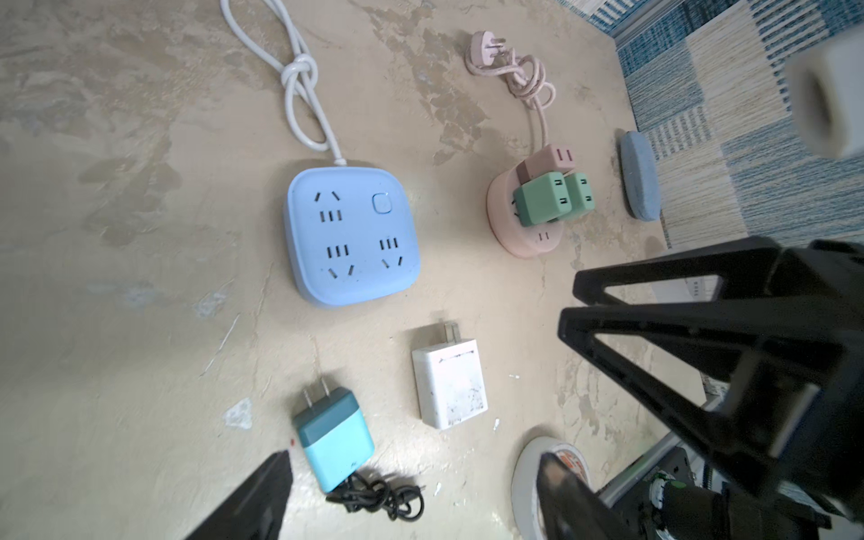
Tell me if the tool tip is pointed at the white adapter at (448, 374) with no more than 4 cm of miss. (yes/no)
No.

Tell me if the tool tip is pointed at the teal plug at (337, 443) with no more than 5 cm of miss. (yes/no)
No.

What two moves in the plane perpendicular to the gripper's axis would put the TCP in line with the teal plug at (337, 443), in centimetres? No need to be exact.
Left by 5 cm, down by 10 cm.

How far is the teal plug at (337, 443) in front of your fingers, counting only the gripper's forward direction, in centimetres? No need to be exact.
Approx. 7 cm.

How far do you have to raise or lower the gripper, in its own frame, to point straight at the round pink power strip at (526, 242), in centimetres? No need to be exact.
Down by 4 cm.

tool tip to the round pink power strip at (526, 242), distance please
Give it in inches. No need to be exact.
Approx. 11 in.

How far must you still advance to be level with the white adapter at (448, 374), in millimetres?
Approx. 118 mm.

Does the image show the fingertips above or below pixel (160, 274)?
Below.

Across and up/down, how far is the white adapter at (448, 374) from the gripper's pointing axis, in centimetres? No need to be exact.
Right by 3 cm, down by 10 cm.

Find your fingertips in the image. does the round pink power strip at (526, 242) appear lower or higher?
Higher.

